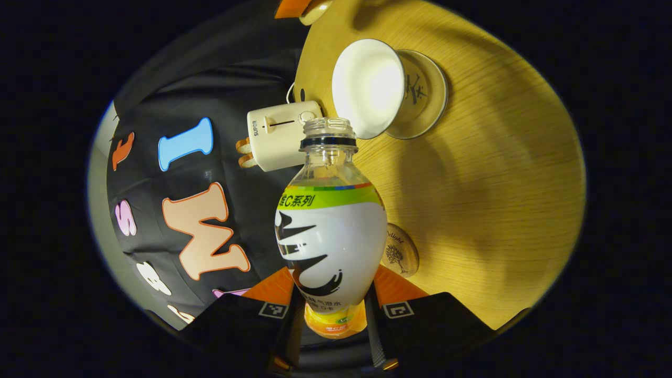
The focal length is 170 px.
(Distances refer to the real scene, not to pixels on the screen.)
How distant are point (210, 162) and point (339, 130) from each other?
1.980ft

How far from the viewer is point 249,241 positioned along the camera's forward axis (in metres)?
0.536

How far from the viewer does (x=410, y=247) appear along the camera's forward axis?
0.192 metres

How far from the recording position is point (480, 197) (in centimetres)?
9.6

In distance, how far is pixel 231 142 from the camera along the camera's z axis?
0.496 meters

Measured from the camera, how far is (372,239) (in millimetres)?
80

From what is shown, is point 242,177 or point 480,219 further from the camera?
point 242,177

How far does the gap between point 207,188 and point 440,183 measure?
26.05 inches

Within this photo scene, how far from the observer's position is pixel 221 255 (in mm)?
483

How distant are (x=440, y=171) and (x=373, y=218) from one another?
9.6cm

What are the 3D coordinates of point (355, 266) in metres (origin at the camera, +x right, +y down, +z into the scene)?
(0.010, 0.044, 0.075)

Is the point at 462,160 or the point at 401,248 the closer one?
the point at 462,160

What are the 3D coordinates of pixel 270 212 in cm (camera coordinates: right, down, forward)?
(-23.5, 9.4, 56.7)

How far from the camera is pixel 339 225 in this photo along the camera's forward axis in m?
0.075

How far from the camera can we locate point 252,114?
0.253 m

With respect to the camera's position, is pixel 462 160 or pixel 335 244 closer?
pixel 335 244

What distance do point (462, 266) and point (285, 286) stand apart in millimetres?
167

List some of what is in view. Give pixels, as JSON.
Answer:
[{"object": "water bottle", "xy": [331, 241]}]
